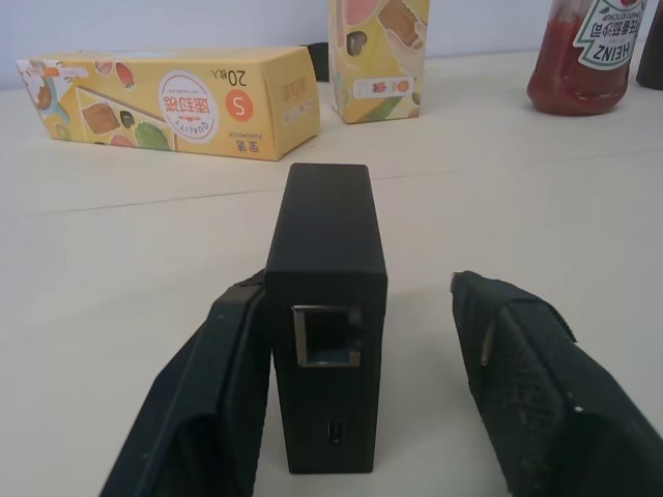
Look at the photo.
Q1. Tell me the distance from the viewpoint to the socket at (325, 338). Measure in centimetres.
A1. 7.9 cm.

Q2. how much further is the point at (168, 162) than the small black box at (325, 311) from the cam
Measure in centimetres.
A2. 22.2 cm.

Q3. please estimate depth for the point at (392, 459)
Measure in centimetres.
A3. 9.8 cm.

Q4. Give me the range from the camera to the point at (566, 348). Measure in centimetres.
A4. 6.4 cm.

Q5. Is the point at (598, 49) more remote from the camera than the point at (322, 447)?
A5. Yes.

